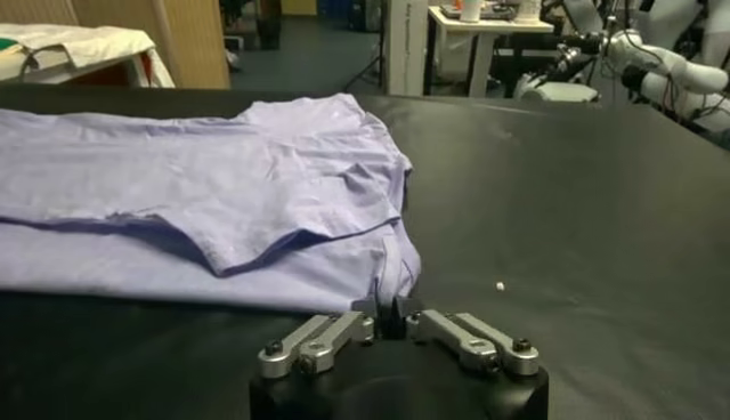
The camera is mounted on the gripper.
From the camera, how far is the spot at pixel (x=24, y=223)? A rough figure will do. ~29cm
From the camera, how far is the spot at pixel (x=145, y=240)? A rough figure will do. ~29cm
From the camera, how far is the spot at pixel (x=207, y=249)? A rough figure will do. ~27cm
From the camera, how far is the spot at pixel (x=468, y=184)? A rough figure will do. ~38cm
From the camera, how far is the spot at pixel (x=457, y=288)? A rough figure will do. ~28cm
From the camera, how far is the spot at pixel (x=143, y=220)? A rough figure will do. ~29cm
